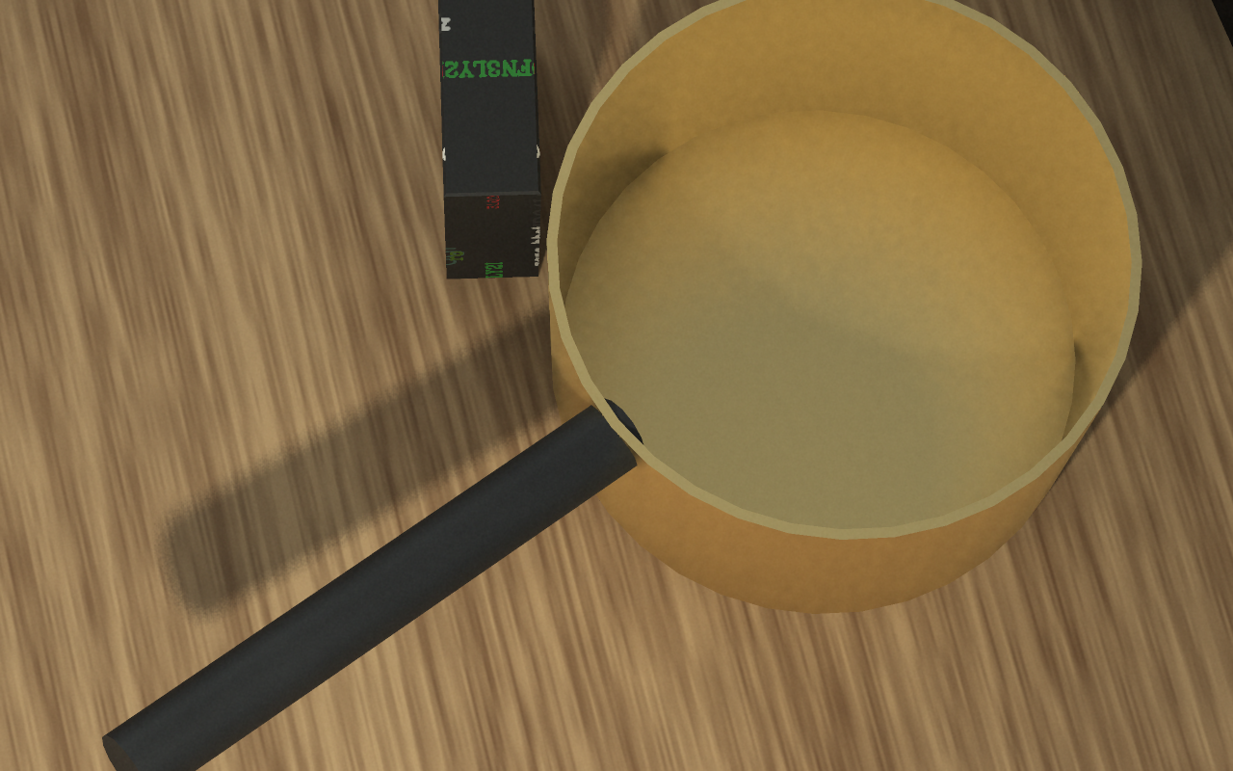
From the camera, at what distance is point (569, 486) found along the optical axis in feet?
3.431

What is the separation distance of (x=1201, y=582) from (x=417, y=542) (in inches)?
10.21

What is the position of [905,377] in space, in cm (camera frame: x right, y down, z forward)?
(8.9, -0.3, 115.5)

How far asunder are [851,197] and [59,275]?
0.810 feet

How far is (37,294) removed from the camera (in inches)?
45.63

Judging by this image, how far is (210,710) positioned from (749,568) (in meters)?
0.179

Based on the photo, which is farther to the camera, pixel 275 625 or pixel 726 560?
pixel 726 560

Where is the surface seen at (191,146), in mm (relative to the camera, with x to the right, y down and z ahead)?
(-133, -75, 1175)

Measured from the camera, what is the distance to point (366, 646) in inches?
40.22

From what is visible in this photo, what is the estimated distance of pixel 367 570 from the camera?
1.024 m

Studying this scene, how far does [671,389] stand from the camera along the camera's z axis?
115.2cm

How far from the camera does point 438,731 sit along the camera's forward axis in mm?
1122

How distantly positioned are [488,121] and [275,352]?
110 mm

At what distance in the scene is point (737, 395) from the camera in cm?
115.2

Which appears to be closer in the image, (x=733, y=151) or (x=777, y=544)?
(x=777, y=544)

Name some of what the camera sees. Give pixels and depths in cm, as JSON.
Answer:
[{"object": "pot", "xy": [774, 334], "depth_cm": 115.8}]

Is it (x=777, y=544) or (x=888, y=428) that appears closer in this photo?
(x=777, y=544)

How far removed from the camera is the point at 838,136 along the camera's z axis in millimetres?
1179
